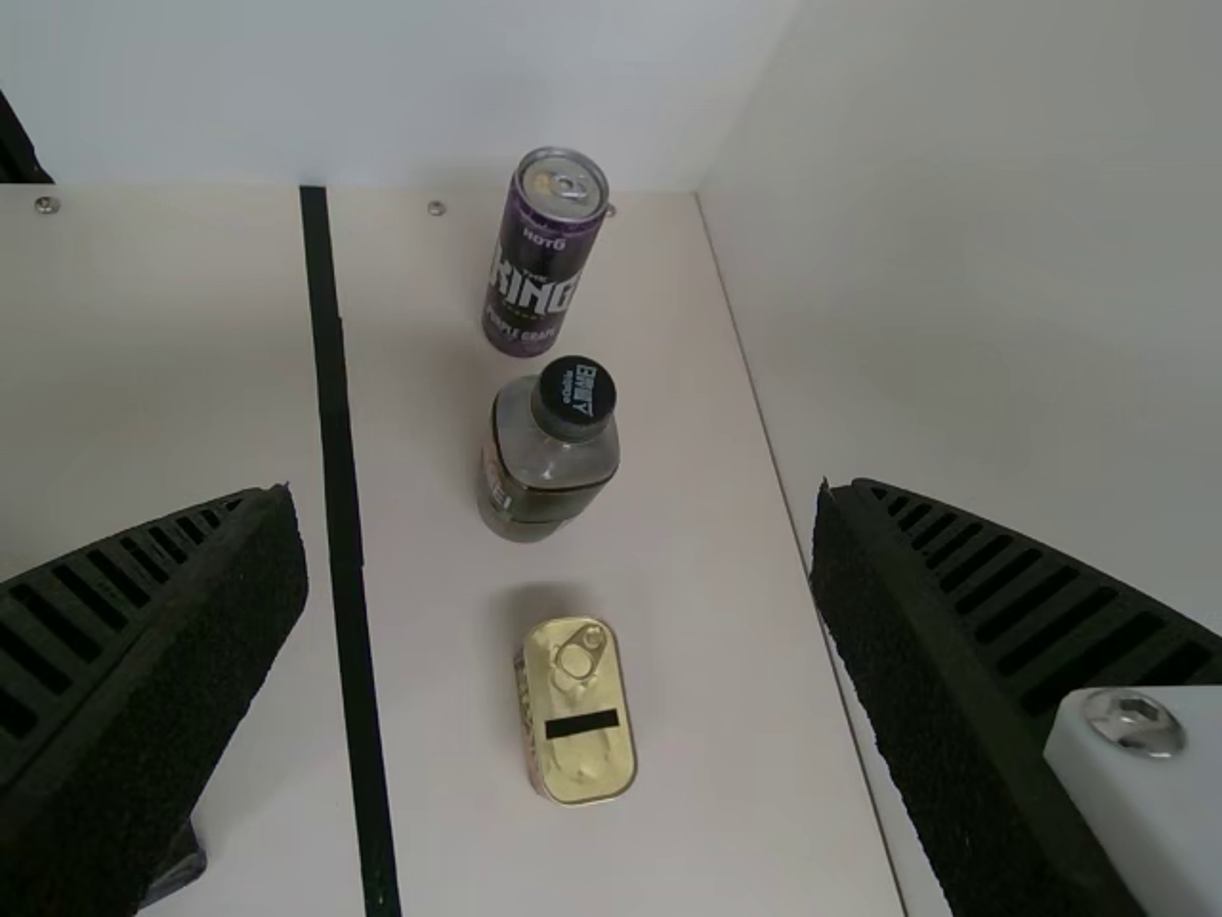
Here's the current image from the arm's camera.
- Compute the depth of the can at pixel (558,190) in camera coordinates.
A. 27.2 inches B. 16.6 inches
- B. 16.6 inches
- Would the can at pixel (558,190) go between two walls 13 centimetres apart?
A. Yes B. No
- A. Yes
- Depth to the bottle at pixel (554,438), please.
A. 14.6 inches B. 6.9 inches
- A. 14.6 inches
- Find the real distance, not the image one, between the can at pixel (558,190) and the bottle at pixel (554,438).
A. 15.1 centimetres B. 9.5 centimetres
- A. 15.1 centimetres
